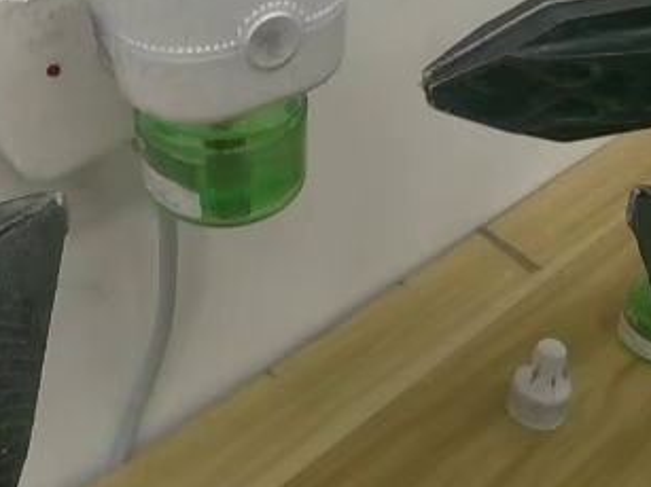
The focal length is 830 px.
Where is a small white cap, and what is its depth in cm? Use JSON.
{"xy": [541, 382], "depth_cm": 35.7}
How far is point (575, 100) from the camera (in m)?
0.152
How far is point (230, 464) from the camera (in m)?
0.351
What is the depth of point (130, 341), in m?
0.322
